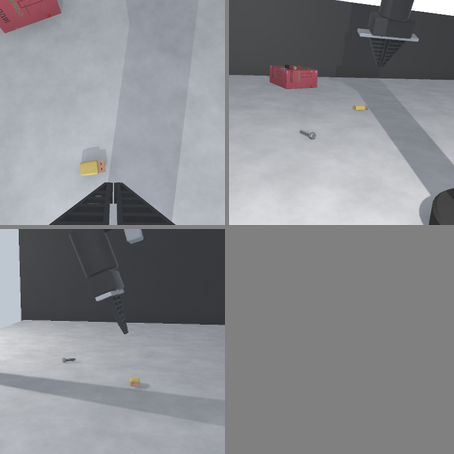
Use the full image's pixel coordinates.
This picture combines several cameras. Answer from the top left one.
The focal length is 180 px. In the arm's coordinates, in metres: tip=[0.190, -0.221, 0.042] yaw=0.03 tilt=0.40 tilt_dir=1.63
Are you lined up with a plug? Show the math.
Plug: pixel (92, 167)
Spot straight below the gripper: (114, 179)
Offset right in the image ≈ -0.027 m
Offset up in the image ≈ 0.013 m
Image right, in the arm's axes = (cos(yaw), sin(yaw)) = (cos(0.03), sin(0.03)) = (1.000, 0.030)
Image up, in the arm's axes = (-sin(yaw), cos(yaw)) = (-0.030, 1.000)
Move = offset right × image right + offset up × image up = -0.027 × (1.000, 0.030) + 0.013 × (-0.030, 1.000) = (-0.027, 0.012) m
New position = tip + move = (0.190, -0.221) + (-0.027, 0.012) = (0.163, -0.209) m
Distance to move = √((-0.027)² + 0.012²) = 0.030 m
Lined up (within 0.02 m)? 0.030 ≥ 0.02, so no
